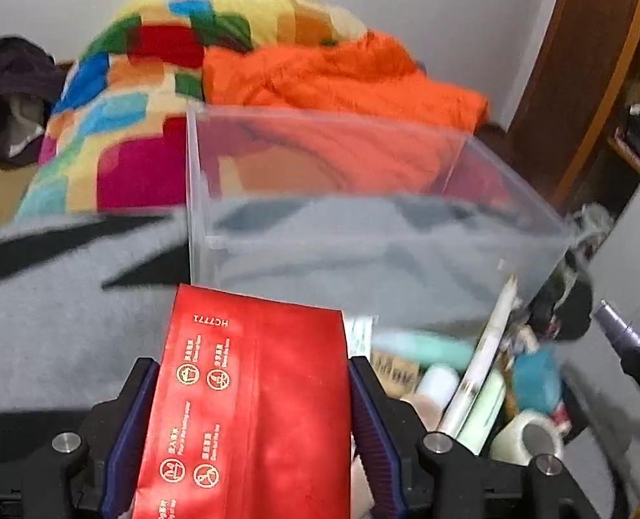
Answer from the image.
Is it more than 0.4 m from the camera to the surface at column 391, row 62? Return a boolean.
true
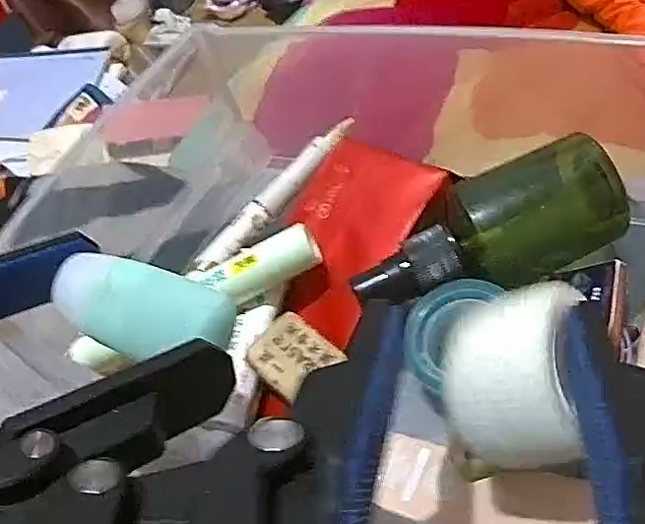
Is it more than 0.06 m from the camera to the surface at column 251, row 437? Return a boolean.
true
